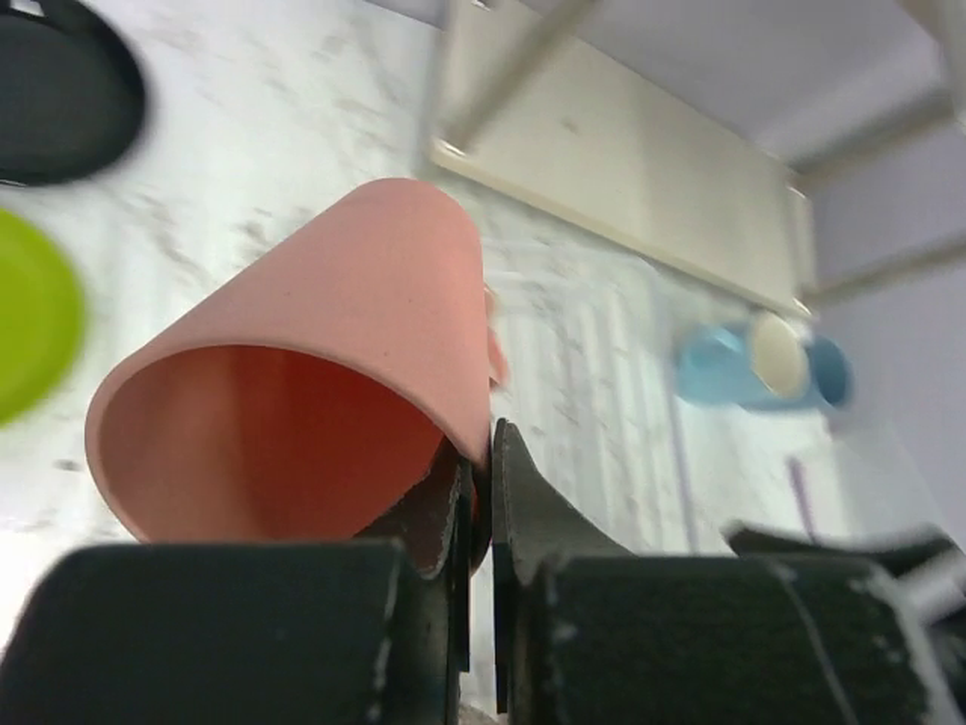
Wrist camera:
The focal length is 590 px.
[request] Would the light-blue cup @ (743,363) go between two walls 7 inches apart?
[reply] yes
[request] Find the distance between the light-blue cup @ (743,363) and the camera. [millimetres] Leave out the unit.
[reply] 549
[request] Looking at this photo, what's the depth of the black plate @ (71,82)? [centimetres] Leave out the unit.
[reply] 40.0
